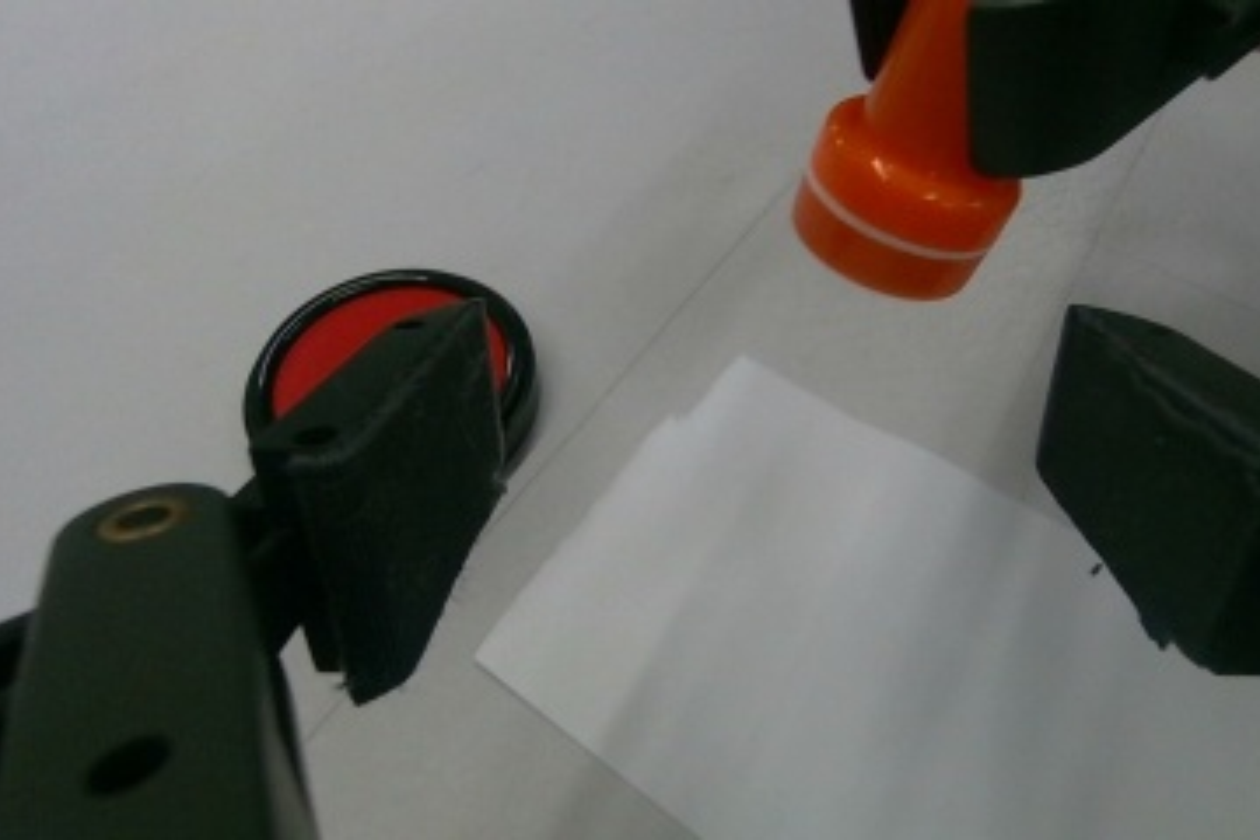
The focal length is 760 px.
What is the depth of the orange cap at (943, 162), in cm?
9.1
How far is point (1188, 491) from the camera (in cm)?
7.1
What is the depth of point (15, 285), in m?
0.21
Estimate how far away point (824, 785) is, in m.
0.15
